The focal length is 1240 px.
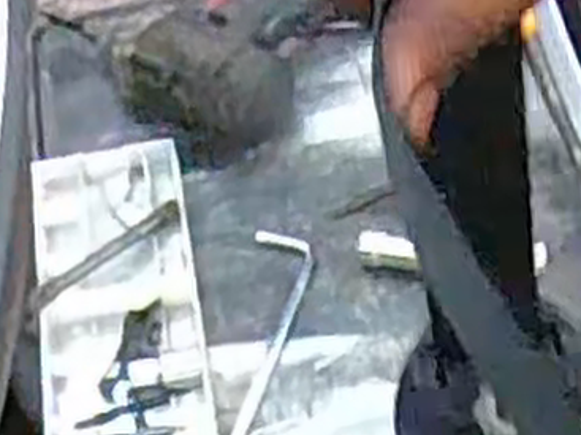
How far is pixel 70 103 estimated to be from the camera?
2.736ft

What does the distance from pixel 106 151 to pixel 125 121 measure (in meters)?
0.030

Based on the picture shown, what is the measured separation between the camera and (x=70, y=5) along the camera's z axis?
7.796ft

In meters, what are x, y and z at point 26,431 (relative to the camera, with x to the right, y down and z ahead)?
(-0.311, 0.256, 1.535)

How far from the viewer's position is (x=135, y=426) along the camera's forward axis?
662 mm

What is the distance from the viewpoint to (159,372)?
67.1 centimetres

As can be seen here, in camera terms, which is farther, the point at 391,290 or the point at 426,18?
the point at 391,290

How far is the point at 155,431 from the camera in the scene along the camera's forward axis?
65.9 centimetres

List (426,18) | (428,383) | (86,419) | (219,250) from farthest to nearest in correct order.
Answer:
(219,250)
(86,419)
(428,383)
(426,18)

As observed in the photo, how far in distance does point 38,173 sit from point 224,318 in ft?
0.472

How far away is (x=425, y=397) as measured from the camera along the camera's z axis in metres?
0.493

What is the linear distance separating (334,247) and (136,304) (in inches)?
4.54

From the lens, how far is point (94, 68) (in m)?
0.825

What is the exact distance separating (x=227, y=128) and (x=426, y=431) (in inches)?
12.95

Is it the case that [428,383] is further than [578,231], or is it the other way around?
[578,231]

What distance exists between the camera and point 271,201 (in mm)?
758

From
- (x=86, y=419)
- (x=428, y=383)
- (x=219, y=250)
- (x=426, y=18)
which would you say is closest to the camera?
(x=426, y=18)

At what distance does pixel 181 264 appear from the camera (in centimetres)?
72.3

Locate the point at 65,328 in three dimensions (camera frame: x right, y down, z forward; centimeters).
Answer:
(-12.2, 6.1, 70.4)

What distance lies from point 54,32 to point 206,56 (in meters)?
0.143

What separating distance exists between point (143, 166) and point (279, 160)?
0.268 feet

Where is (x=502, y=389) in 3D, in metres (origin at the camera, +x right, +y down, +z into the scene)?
(0.086, 0.070, 0.496)

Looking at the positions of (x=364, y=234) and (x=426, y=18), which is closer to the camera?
(x=426, y=18)
